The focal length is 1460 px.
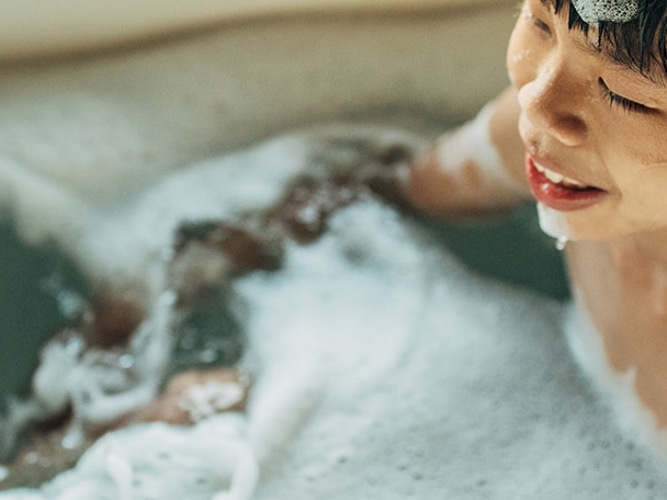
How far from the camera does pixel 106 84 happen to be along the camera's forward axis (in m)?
1.13

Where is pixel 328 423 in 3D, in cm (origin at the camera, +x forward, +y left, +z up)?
(94, 0, -11)

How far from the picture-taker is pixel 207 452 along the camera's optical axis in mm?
924

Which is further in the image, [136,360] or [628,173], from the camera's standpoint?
[136,360]

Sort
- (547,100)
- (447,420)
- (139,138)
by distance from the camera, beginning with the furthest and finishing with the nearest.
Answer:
(139,138)
(447,420)
(547,100)

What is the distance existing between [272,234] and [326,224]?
4cm

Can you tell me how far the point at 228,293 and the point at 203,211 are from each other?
0.08 metres

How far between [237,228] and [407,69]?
207mm

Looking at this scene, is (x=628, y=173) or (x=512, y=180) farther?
(x=512, y=180)

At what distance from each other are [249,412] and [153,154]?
0.26 metres

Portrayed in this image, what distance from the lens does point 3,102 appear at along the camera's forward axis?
1.11 meters

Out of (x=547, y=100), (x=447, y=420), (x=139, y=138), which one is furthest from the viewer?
(x=139, y=138)

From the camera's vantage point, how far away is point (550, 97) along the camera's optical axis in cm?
66

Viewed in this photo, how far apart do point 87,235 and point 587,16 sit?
0.54m

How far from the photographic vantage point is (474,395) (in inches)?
37.3

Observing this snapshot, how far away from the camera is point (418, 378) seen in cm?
96

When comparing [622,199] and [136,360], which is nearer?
[622,199]

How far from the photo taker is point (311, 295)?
1.01 meters

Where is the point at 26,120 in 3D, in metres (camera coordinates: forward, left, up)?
(1.11, 0.23, 0.10)

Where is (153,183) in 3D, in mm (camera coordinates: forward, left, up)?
(1102, 137, 50)

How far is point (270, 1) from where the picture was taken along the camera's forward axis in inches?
44.9

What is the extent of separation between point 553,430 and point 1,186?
455 mm

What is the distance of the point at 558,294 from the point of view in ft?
3.32
